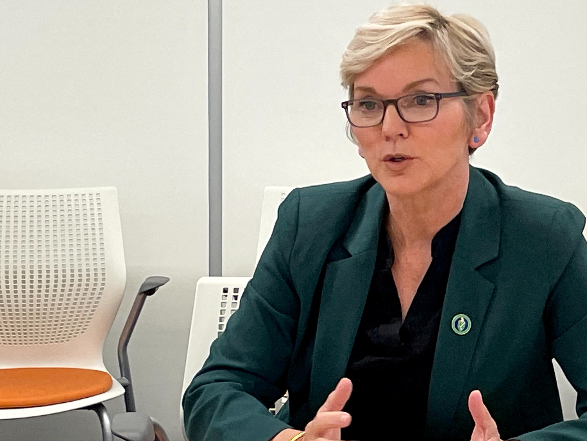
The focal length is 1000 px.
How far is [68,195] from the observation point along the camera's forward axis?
12.4ft

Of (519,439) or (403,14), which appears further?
(403,14)

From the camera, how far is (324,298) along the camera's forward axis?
1.76m

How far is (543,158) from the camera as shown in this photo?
3.86 m

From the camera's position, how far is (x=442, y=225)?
1801mm

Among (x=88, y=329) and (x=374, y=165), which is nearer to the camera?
(x=374, y=165)

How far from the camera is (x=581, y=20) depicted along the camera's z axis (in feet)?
12.5

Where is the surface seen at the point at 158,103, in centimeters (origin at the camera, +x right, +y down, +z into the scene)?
(-53, -46, 396)

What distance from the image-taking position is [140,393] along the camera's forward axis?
4037mm

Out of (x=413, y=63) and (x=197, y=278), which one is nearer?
(x=413, y=63)

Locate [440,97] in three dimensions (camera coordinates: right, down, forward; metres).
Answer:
(0.25, -0.21, 1.67)

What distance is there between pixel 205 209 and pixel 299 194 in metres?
2.11

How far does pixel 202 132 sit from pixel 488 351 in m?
2.48

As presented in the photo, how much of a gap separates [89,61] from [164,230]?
717 mm

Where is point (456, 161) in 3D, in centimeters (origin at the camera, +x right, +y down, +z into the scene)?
(29, -10, 173)

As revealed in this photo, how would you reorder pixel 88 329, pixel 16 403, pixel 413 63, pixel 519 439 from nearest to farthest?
pixel 519 439 < pixel 413 63 < pixel 16 403 < pixel 88 329

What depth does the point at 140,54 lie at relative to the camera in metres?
3.95

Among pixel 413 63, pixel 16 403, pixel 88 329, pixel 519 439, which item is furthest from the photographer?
pixel 88 329

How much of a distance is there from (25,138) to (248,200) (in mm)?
902

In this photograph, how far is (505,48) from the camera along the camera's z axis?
3861 millimetres

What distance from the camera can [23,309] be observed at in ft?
12.0

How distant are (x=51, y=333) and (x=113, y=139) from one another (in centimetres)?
81

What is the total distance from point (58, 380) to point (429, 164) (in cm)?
196
